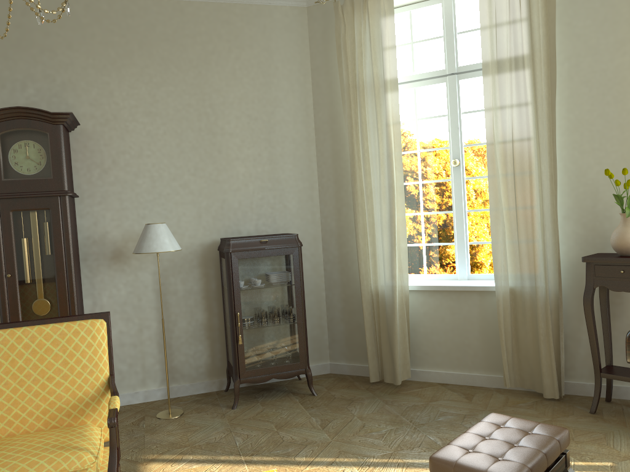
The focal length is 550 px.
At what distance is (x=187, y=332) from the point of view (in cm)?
487

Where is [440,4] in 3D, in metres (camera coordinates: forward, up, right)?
(4.87, 2.07, 1.12)

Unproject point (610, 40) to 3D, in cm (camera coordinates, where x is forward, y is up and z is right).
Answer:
(401, 144, 217)

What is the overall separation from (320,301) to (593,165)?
261 centimetres

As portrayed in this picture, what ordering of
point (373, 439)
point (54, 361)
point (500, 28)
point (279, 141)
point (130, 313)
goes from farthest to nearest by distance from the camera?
point (279, 141)
point (130, 313)
point (500, 28)
point (373, 439)
point (54, 361)

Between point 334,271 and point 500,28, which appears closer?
point 500,28

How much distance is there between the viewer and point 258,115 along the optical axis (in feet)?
16.5

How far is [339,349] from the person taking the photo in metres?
5.22

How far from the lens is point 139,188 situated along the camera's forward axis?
4.73 meters

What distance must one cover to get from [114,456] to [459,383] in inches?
122

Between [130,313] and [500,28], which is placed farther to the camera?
[130,313]

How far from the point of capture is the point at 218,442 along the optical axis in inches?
149

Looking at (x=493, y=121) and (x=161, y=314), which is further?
(x=161, y=314)

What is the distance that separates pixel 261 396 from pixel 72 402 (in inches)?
84.2

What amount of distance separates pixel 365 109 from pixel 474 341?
220 centimetres

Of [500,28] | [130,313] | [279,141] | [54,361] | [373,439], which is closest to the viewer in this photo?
[54,361]

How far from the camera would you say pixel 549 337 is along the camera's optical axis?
414 centimetres

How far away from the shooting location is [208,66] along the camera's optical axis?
4.88 m

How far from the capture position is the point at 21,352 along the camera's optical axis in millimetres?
2752

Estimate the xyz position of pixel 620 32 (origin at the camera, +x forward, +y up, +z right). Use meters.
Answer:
(3.97, 1.49, 2.22)

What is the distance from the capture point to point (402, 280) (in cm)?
469

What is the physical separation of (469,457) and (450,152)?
3267 mm

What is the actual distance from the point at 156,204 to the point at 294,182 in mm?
1266
